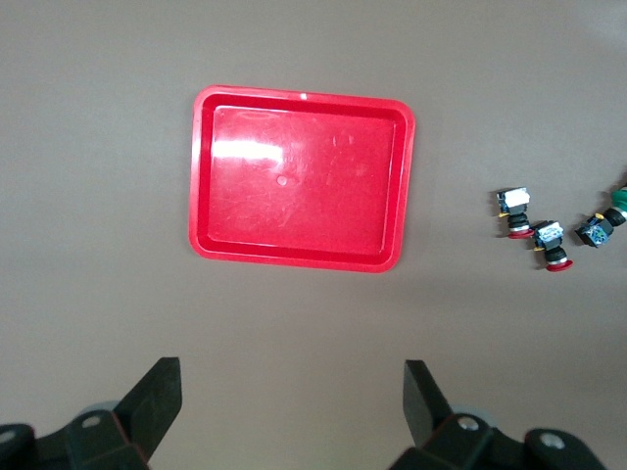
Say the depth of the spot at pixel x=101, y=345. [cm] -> 64.6 centimeters.
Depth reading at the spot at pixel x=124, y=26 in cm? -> 57.1 centimeters.
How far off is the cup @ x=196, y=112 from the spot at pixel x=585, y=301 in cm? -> Can't see any cup.
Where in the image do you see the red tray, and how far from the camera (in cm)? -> x=299, y=176, 60.5 centimeters
